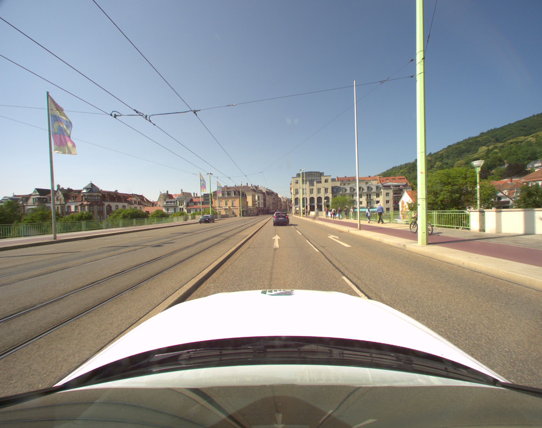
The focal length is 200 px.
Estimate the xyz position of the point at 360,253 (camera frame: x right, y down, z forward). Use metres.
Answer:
(3.02, 1.41, 7.11)

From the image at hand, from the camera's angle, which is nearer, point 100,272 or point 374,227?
point 100,272

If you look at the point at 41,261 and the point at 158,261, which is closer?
the point at 158,261

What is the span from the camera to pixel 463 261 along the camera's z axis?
5.28m

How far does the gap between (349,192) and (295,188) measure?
68.1 feet

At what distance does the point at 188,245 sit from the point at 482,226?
14126 mm

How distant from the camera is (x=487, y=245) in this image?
21.7ft

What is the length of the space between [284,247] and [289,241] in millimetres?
1899

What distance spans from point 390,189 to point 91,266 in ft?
277

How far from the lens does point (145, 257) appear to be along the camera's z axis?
685cm

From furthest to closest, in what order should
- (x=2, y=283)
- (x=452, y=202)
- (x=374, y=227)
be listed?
(x=452, y=202) > (x=374, y=227) > (x=2, y=283)

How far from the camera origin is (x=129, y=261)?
20.8 ft

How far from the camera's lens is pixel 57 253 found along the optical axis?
9.13m

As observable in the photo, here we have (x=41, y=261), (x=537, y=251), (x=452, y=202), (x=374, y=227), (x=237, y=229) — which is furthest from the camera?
(x=452, y=202)

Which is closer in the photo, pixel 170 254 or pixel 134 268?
pixel 134 268

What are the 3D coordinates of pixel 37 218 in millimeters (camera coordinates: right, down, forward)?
(-65095, 1441, 55695)

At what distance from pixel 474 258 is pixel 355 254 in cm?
297

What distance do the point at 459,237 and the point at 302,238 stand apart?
6.85 meters

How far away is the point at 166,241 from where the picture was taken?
11306 millimetres

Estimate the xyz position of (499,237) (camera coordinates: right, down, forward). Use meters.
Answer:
(8.95, 0.97, 8.06)

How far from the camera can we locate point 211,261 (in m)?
5.94

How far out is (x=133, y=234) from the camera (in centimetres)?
1867

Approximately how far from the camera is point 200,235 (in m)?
13.2
